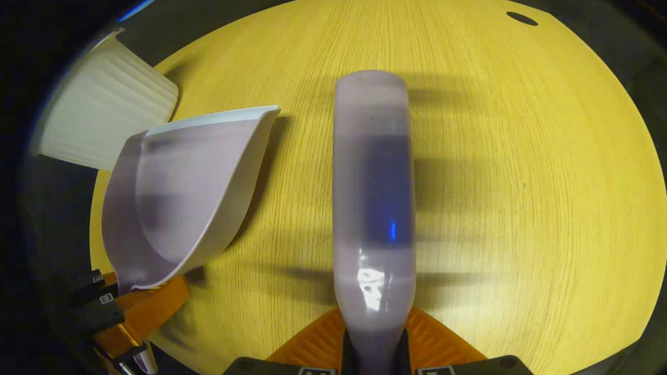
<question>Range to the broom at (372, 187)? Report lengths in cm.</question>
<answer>About 8.8cm.</answer>
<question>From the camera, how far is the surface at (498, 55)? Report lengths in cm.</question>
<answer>About 14.1cm.</answer>
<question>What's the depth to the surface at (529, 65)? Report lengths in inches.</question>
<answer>About 5.2in.</answer>
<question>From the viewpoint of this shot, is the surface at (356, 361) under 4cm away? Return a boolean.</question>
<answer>False</answer>
